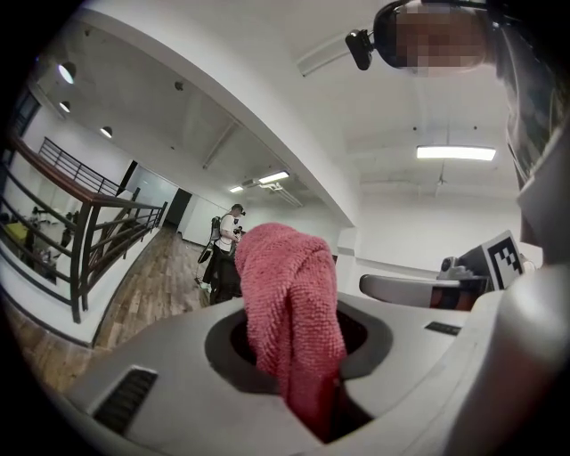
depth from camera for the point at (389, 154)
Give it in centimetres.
The point at (389, 154) sits 199.6 cm from the camera.

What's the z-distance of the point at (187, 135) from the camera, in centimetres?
Looking through the camera, the point at (187, 135) is about 312.2 cm away.

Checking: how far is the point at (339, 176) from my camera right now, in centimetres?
Along the camera's viewing axis, the point at (339, 176) is 210.4 cm out.

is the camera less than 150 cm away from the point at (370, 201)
No

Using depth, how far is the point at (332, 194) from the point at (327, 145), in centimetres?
The vector from the point at (332, 194) to the point at (327, 145) has a length of 73.5 cm.

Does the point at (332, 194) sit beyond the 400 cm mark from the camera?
No

